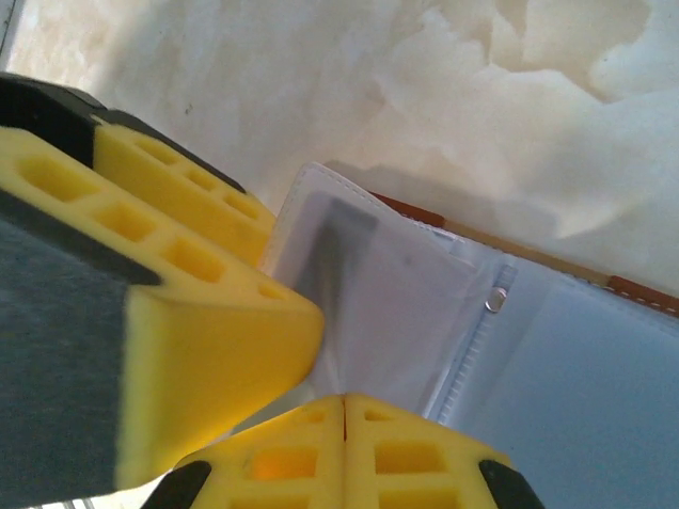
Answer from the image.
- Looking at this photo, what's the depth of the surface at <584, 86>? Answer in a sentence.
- Along the camera's viewing axis, the surface at <584, 86> is 10.8 cm out.
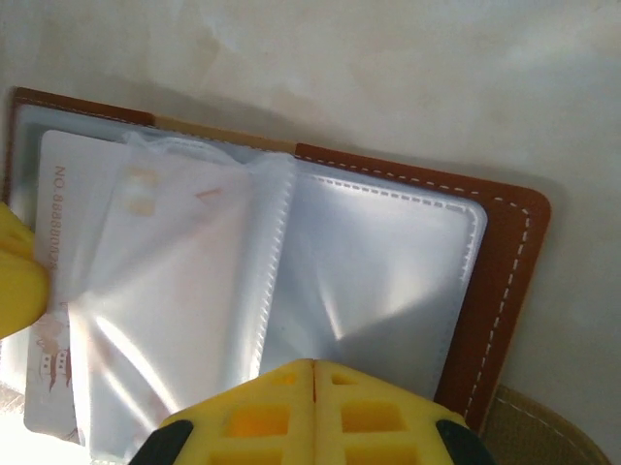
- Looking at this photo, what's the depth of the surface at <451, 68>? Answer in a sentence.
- Along the camera's viewing axis, the surface at <451, 68> is 8.3 cm out.
